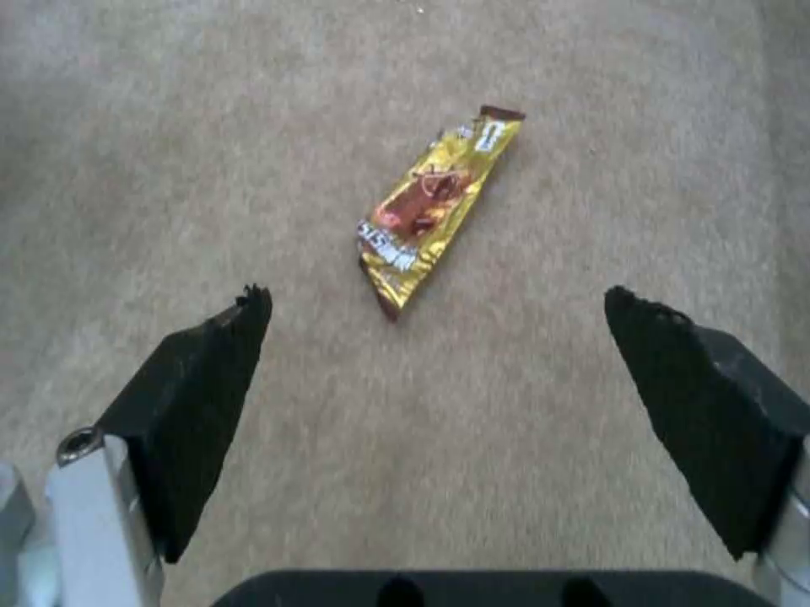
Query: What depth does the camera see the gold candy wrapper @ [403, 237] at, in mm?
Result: 344 mm
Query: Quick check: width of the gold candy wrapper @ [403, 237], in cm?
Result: 6.7 cm
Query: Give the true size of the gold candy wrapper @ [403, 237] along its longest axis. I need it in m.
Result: 0.195 m
